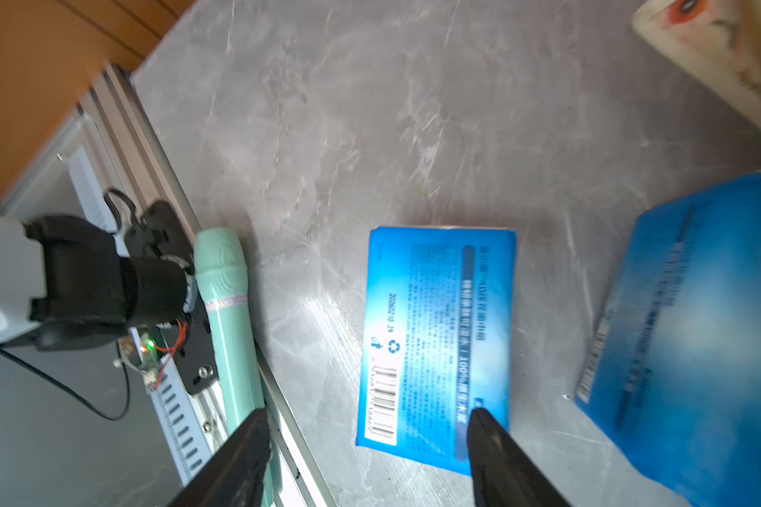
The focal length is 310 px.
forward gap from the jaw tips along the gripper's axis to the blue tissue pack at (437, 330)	7.8 cm
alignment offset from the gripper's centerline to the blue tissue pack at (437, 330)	right: 3.8 cm, then down: 2.9 cm
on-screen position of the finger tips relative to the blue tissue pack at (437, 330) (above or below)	below
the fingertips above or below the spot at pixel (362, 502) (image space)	above
